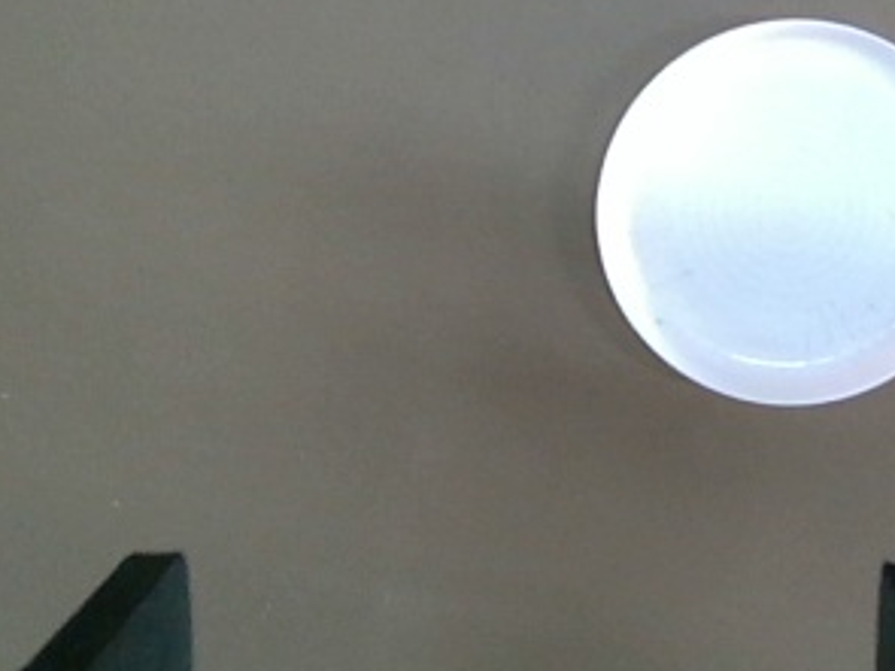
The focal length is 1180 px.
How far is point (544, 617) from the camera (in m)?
0.605
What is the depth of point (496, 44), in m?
0.564
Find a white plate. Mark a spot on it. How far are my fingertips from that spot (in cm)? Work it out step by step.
Where the fingertips would meet: pixel (546, 590), depth ≈ 16.4 cm
White plate: pixel (793, 204), depth ≈ 56.2 cm
Forward = object depth − fingertip depth = 56.2 − 16.4 = 39.8 cm
Right of the fingertips ≈ 9.2 cm
Down from the fingertips ≈ -4.0 cm
Total distance = √(forward² + right² + down²) = √(39.8² + 9.2² + (-4.0)²) = 41.0 cm
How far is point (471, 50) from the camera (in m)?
0.565
